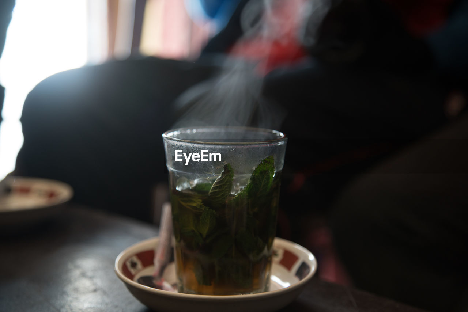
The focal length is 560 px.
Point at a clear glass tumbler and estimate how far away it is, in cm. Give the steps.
Location: (224, 205)
Endpoints: (222, 294), (227, 127)
Apparent span = sqrt((227 - 222)^2 + (294 - 127)^2) = 167 px
Actual span: about 9.4 cm
Depth = focal length * actual span / apparent span = 560 * 9.4 / 167 = 31.5 cm
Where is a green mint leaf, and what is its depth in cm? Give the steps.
Location: (222, 186)
Endpoints: (213, 205), (230, 165)
Apparent span = sqrt((230 - 213)^2 + (205 - 165)^2) = 43 px
Actual span: about 2.4 cm
Depth = focal length * actual span / apparent span = 560 * 2.4 / 43 = 31.3 cm
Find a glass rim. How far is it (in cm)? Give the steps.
Location: (213, 128)
Endpoints: (162, 134), (287, 138)
Apparent span = sqrt((287 - 162)^2 + (138 - 134)^2) = 125 px
Actual span: about 7.4 cm
Depth = focal length * actual span / apparent span = 560 * 7.4 / 125 = 33.2 cm
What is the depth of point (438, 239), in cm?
48.1
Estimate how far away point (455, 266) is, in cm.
47.0
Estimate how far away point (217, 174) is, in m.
0.305
